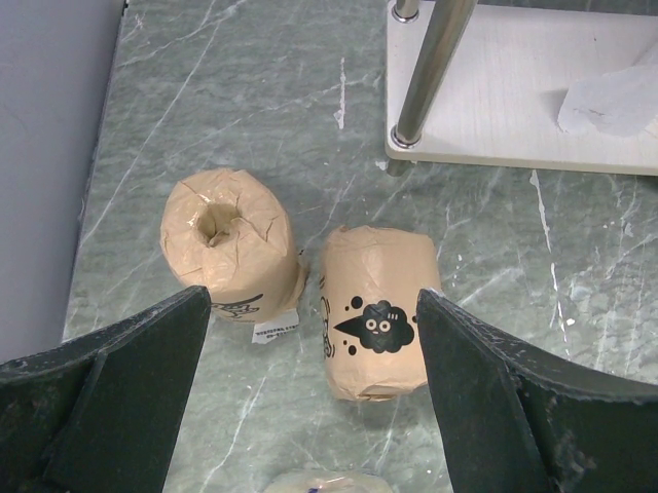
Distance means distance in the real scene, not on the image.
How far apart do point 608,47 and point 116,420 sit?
0.565 metres

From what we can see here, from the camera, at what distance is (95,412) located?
87 mm

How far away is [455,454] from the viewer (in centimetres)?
10.9

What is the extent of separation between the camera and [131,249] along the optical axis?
16.57 inches

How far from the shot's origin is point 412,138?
0.384m

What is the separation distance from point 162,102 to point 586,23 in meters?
0.496

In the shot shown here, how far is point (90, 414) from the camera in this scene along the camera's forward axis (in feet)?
0.280

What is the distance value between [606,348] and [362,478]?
11.01 inches

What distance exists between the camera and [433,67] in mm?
297

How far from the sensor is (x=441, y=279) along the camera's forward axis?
0.422 meters

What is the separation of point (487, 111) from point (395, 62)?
109 mm

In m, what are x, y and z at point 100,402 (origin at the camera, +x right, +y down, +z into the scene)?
(-0.051, 0.034, 0.089)

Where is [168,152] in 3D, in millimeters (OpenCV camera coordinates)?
(-182, -110, 456)

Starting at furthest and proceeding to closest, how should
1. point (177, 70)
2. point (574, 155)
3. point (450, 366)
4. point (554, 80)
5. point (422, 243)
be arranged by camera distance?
point (177, 70), point (554, 80), point (574, 155), point (422, 243), point (450, 366)

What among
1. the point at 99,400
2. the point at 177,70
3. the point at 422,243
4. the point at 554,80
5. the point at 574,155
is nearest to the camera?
the point at 99,400

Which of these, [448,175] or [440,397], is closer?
[440,397]

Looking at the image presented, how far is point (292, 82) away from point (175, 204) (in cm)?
25.2

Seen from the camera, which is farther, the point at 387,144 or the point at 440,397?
the point at 387,144

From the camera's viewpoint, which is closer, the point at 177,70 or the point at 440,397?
the point at 440,397

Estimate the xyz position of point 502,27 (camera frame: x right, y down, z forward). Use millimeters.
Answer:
(194, -247, 444)

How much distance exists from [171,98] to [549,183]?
0.455m

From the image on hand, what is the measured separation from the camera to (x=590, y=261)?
0.433 meters

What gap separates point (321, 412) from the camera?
0.379 meters
